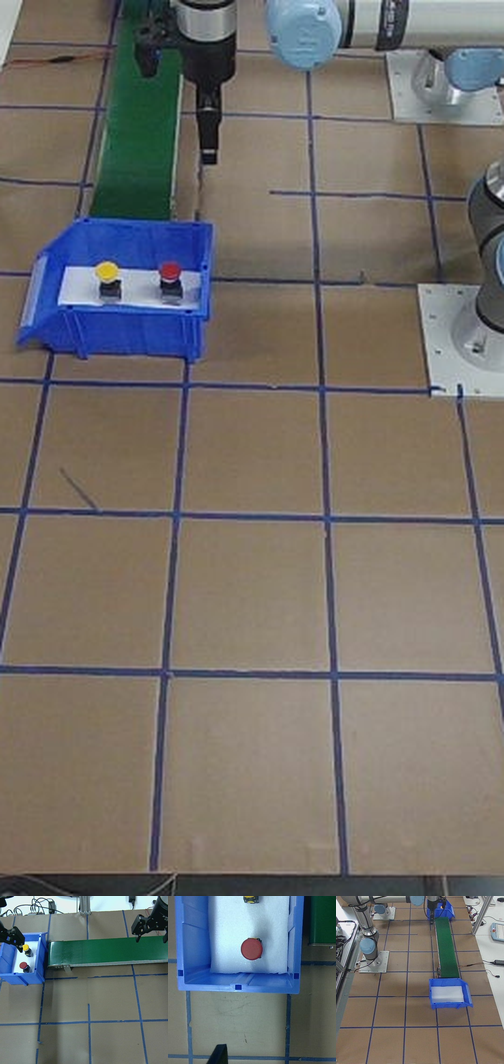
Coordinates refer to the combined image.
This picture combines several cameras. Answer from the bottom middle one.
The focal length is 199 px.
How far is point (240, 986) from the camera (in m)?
0.327
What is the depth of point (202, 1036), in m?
0.486
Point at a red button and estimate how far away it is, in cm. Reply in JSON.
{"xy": [251, 948], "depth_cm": 34.3}
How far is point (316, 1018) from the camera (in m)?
0.478
